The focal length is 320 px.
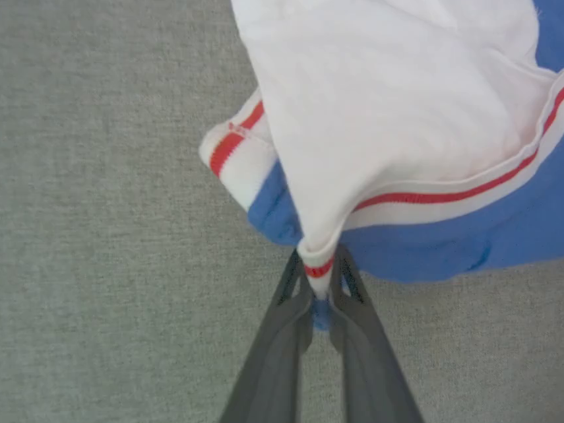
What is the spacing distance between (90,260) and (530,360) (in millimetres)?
206

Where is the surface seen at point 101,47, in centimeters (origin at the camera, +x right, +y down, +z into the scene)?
(-6.9, -6.3, 13.2)

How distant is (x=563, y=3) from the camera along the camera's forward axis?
0.153m

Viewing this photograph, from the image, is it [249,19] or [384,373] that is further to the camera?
[249,19]

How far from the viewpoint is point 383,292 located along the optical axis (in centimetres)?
13.8

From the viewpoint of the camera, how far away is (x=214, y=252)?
130mm

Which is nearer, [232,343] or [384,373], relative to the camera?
[384,373]

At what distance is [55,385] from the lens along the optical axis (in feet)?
0.404

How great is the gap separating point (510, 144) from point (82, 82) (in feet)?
0.560

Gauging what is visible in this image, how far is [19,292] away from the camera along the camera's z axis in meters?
0.124

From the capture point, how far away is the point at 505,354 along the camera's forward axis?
0.483 feet

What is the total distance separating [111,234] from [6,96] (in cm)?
6.3

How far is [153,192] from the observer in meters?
0.129

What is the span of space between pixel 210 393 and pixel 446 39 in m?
0.175

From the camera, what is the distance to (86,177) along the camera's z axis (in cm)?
12.8

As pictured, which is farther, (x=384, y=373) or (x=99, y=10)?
(x=99, y=10)

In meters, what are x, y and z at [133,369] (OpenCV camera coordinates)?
(-0.053, 0.057, 0.125)

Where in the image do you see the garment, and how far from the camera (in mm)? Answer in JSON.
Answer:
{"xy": [413, 110], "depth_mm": 123}
